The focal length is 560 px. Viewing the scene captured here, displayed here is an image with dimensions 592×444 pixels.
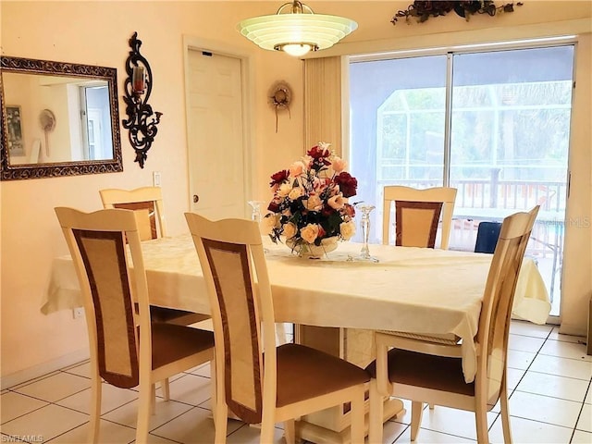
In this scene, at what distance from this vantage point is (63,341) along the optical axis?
3418 mm

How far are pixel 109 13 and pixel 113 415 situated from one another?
2431 mm

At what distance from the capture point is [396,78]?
4.57 m

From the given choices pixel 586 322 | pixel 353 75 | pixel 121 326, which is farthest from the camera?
pixel 353 75

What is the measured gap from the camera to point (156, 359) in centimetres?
228

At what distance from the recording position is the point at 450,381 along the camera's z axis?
198 centimetres

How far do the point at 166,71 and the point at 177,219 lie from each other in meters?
1.09

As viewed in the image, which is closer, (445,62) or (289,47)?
(289,47)

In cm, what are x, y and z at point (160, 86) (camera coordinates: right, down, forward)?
(-97, -97, 398)

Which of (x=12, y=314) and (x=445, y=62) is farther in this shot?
(x=445, y=62)

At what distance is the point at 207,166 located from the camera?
4582mm

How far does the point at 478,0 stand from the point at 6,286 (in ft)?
11.7

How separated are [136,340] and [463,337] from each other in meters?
1.26

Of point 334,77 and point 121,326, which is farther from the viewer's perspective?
point 334,77

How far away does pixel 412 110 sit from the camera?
455 centimetres

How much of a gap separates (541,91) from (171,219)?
2.89m

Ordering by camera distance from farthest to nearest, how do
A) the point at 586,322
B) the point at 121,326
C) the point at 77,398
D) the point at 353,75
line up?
the point at 353,75 > the point at 586,322 > the point at 77,398 > the point at 121,326

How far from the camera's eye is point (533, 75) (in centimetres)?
409

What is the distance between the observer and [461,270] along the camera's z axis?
92.7 inches

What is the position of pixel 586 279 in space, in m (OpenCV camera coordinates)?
(2.03, 0.40, 3.90)

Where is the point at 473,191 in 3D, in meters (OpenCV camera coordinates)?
(1.40, -0.24, 4.41)

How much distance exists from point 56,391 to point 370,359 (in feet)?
5.85

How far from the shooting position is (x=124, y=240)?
213cm
